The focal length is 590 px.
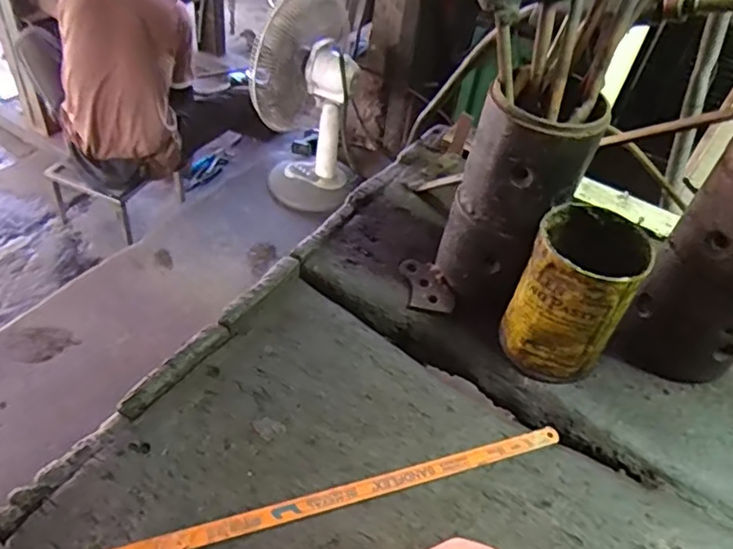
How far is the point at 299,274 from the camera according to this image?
0.50 meters

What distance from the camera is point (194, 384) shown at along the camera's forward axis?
416mm

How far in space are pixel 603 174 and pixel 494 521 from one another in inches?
19.77

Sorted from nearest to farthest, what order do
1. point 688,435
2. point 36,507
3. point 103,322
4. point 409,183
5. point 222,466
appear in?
point 36,507 < point 222,466 < point 688,435 < point 409,183 < point 103,322

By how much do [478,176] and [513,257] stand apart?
0.07m

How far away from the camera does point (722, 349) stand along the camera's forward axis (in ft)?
1.44

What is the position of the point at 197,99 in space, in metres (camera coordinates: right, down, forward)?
(-0.587, -0.607, 2.035)

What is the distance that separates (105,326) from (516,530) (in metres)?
1.31

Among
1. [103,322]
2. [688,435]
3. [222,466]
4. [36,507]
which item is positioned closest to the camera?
[36,507]

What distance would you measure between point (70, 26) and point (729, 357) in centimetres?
179.3

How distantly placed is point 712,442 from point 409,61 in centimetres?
172.4

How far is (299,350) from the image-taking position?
451 mm

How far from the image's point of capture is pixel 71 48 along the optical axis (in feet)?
5.40

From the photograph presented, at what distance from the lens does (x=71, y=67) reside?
5.470 feet

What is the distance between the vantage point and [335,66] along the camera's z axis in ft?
5.66

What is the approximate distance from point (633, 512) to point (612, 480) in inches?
0.94

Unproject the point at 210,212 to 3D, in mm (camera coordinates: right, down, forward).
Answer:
(-482, -193, 1813)

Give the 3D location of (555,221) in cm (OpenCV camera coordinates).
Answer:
(13.4, -3.7, 42.4)

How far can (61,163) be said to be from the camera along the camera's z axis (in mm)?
1910

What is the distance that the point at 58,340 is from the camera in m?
1.38

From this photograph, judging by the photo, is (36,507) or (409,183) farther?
(409,183)

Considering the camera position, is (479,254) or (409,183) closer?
(479,254)

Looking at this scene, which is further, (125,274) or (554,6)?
(125,274)
